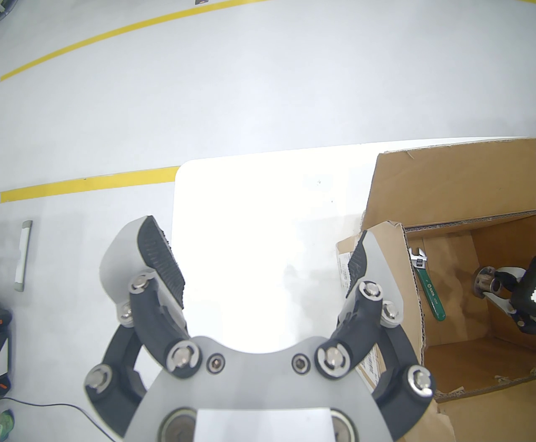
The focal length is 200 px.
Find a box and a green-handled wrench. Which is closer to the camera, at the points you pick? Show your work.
Box: at (464, 203), depth ~ 24.9 cm
Green-handled wrench: at (419, 260), depth ~ 40.3 cm
Comparison: 24.9 < 40.3
Closer: box
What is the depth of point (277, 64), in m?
1.31
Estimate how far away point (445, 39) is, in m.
1.23
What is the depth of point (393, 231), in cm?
18.4
